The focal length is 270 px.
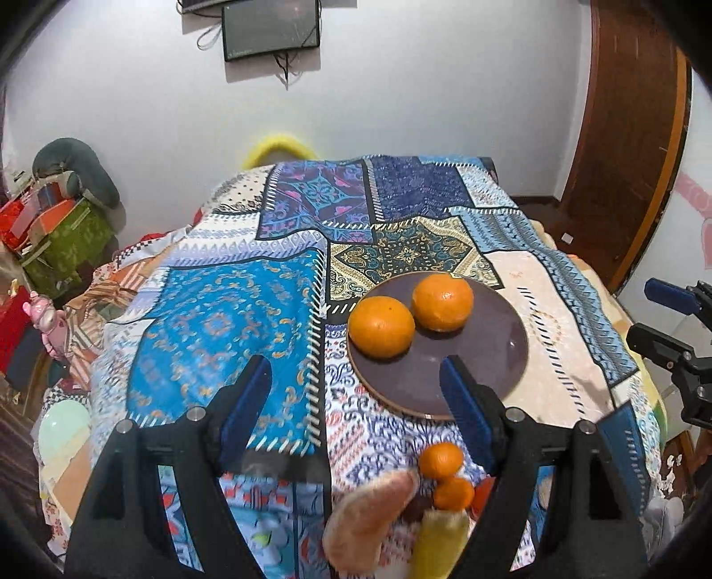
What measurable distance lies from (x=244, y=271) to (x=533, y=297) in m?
0.396

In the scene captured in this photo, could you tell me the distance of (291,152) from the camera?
1.137 m

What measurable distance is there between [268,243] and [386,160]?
1.199 ft

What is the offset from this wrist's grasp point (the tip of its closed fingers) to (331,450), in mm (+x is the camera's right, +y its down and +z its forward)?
(-21, 103, 69)

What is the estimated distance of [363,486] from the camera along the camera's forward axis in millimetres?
173

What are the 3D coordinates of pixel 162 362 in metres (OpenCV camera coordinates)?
(-0.198, 0.077, 0.220)

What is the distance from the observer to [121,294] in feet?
1.795

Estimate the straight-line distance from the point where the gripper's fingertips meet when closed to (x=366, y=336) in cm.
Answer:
11.5

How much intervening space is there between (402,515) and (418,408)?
0.313ft

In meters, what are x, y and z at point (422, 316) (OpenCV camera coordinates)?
(0.066, 0.030, 0.271)

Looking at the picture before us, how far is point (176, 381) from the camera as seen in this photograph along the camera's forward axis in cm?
21.4

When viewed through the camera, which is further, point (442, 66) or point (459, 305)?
point (442, 66)

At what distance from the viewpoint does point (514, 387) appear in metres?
0.212

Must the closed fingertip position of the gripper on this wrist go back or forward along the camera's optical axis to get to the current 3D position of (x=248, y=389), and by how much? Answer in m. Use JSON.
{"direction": "back", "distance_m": 0.049}

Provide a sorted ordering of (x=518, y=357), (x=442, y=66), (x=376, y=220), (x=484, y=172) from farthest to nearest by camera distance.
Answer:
(x=442, y=66) → (x=484, y=172) → (x=376, y=220) → (x=518, y=357)

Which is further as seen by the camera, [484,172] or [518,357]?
[484,172]

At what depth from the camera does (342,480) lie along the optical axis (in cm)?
18.4

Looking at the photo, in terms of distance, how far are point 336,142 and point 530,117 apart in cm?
128.2

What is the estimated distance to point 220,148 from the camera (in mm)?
1026

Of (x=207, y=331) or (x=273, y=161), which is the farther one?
(x=273, y=161)

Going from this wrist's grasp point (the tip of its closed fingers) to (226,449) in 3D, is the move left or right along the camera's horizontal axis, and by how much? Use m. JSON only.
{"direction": "left", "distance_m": 0.035}

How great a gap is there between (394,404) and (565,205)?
7.594ft

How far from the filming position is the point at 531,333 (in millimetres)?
278

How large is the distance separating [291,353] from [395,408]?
0.119 metres

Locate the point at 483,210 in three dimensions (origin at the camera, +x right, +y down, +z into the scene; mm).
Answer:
(252, -151, 487)

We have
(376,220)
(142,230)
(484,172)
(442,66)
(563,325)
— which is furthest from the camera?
(142,230)

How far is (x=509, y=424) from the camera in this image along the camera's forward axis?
0.064 metres
